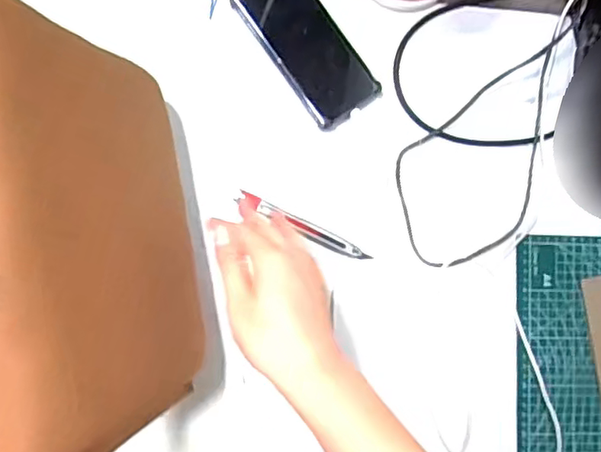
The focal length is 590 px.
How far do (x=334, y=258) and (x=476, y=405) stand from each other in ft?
0.714

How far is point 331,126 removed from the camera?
60.3 cm

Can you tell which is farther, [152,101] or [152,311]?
[152,101]

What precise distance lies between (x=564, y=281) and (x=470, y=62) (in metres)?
0.257

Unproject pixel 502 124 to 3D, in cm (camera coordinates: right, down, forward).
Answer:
(21.3, -10.7, 62.3)

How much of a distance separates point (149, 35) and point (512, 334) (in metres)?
0.488

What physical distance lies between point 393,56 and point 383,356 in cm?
31.4

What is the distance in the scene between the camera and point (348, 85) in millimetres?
600

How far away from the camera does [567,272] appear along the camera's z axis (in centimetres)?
64.2

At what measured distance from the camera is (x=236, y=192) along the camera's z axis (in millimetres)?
600

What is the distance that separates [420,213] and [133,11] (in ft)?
1.161

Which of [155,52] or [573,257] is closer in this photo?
[155,52]

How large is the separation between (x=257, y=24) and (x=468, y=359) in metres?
0.412

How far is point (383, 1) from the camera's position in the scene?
62.2 centimetres

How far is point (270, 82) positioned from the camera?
2.008 feet

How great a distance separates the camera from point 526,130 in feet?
2.030

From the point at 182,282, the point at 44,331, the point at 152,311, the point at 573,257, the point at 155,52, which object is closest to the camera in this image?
the point at 44,331

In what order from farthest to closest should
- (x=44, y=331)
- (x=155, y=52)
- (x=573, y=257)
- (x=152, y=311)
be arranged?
(x=573, y=257)
(x=155, y=52)
(x=152, y=311)
(x=44, y=331)

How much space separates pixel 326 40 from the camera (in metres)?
0.607

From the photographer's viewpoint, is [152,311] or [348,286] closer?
[152,311]

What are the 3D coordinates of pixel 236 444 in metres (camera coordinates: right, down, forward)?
(-0.063, 0.217, 0.587)

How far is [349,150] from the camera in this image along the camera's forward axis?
616 mm

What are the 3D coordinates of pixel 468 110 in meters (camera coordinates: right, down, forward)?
(0.179, -0.123, 0.628)
